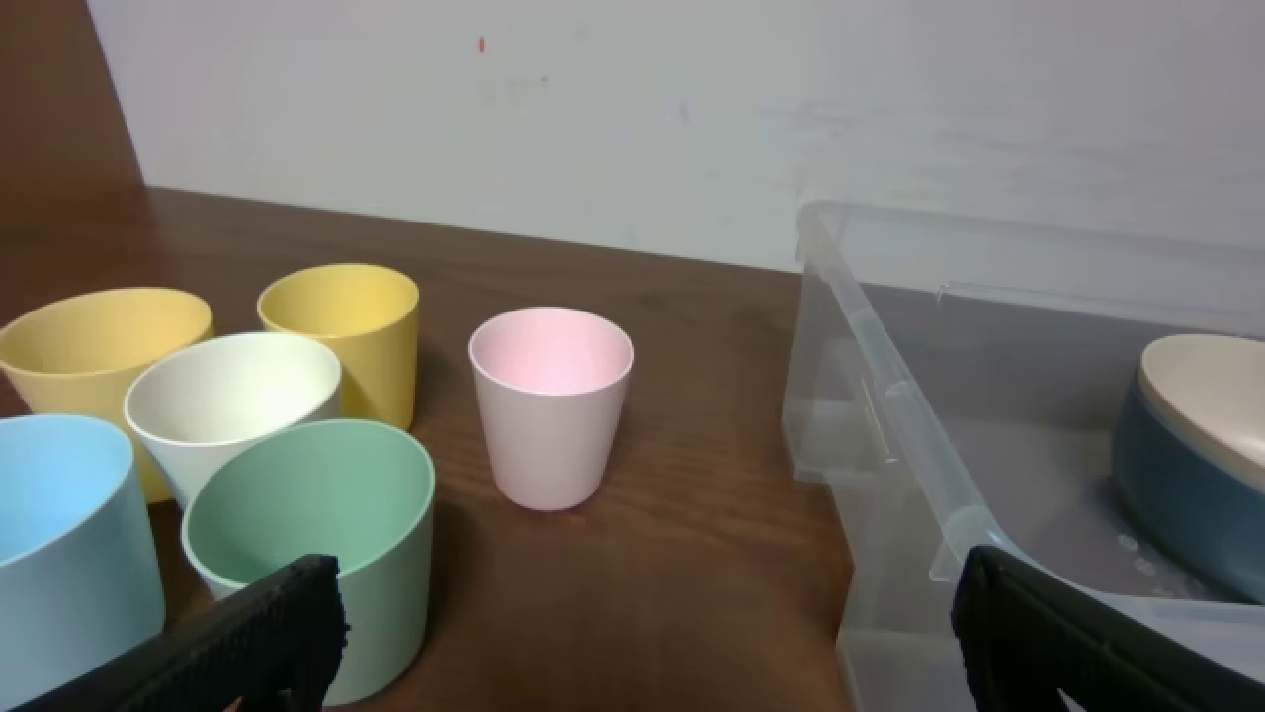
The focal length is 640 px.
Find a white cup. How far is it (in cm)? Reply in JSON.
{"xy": [248, 384], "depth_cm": 29.1}
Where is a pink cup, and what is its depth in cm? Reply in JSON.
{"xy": [550, 355], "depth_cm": 34.2}
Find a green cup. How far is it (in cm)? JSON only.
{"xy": [323, 491], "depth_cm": 25.4}
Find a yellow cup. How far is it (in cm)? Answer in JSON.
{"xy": [89, 339], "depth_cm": 30.5}
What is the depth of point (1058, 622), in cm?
6.7
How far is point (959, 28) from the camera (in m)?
0.491
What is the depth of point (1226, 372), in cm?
33.6
